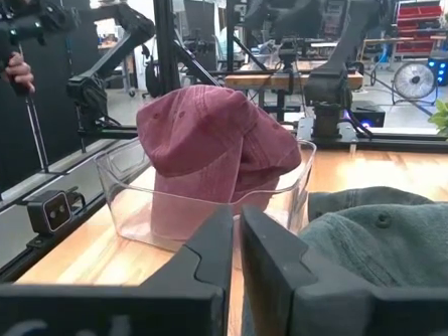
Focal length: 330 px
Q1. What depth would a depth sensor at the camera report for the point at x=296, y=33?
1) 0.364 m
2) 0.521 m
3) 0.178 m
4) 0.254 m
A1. 2

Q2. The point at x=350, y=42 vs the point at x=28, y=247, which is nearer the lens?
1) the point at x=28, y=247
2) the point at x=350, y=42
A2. 1

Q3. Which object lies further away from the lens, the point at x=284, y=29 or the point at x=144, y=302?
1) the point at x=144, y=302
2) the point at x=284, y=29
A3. 2

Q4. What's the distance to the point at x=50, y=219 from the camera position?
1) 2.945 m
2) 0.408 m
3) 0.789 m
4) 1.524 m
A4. 2

